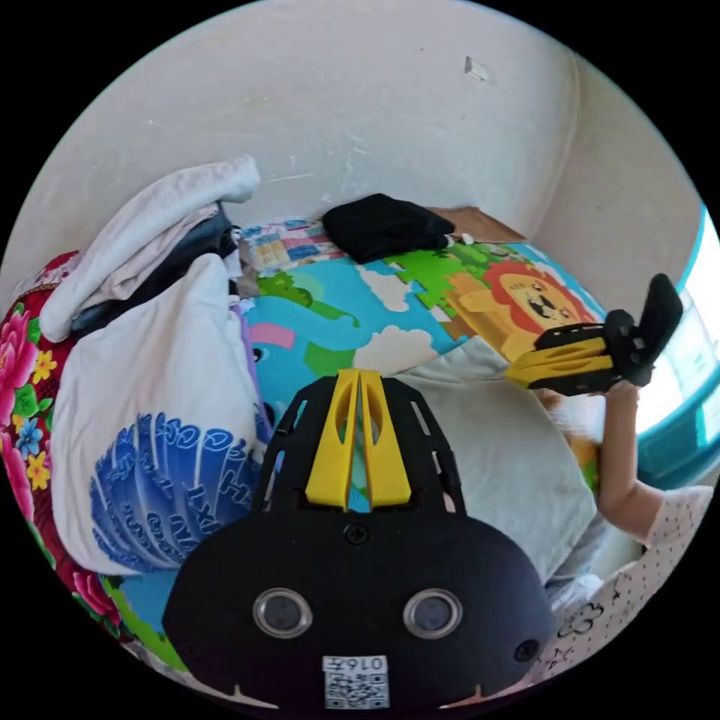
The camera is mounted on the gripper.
Comparing how far the spot at pixel [378, 324] and the spot at pixel [415, 199] are from the camera, the farther is the spot at pixel [415, 199].
Comparing how far the spot at pixel [316, 256] and the spot at pixel [481, 400] are from the camera, the farther is the spot at pixel [316, 256].
Comparing how far the spot at pixel [208, 487] and the spot at pixel [410, 325] are from the camera, the farther is the spot at pixel [410, 325].
Along the camera's viewing axis, the spot at pixel [498, 319] is 0.42 m out.
The real-world distance between the spot at pixel [378, 324] and the spot at pixel [481, 400] is approximately 0.22 m.
